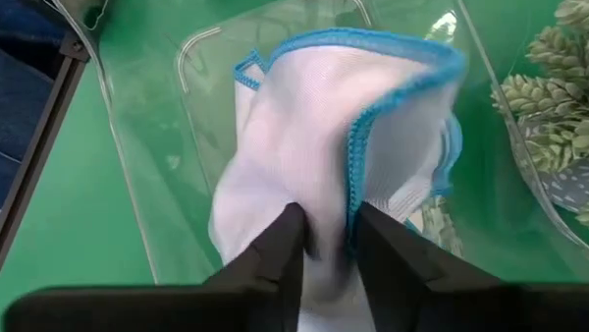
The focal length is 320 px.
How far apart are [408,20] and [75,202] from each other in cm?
26.9

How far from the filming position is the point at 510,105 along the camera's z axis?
0.149 metres

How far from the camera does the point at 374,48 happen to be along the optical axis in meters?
0.114

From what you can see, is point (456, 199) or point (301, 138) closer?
point (301, 138)

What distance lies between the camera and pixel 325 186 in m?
0.102

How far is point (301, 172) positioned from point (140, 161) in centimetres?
16.3

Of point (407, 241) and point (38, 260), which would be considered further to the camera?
point (38, 260)

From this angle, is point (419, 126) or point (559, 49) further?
point (559, 49)

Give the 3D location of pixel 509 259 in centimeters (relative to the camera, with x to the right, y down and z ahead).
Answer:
(13.9, 6.0, 20.1)

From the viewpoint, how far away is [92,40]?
235 millimetres

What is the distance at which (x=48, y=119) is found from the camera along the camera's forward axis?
0.236m

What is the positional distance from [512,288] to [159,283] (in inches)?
8.82

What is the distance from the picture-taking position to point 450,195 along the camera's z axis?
0.680 feet

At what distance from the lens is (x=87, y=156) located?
230 mm

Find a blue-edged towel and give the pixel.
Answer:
(325, 140)

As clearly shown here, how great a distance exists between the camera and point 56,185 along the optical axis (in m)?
0.229

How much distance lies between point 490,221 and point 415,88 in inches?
5.77

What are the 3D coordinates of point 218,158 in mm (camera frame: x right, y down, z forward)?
(-53, -5, 221)
